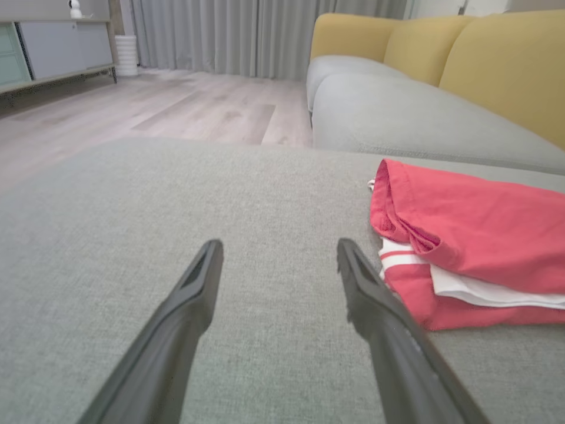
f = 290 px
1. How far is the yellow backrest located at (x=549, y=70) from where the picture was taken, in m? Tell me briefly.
Along the camera's viewing axis, the yellow backrest located at (x=549, y=70) is 0.81 m out.
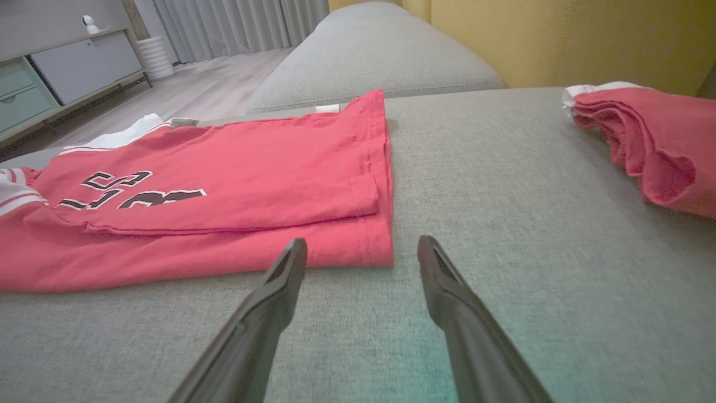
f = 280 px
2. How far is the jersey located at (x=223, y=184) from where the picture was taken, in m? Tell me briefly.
Along the camera's viewing axis, the jersey located at (x=223, y=184) is 0.23 m out.
